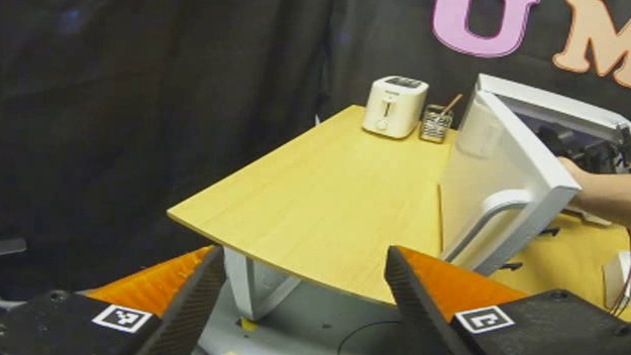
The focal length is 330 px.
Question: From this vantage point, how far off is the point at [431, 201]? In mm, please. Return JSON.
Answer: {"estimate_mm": 574}

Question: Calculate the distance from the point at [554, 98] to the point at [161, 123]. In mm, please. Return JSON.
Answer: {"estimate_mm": 865}

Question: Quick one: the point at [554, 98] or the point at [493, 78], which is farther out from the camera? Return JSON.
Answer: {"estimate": "point at [493, 78]"}

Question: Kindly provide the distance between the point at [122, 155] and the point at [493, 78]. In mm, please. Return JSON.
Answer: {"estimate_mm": 842}

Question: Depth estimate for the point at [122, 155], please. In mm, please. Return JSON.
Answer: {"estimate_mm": 591}

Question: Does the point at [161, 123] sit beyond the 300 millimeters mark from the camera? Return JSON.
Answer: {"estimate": true}

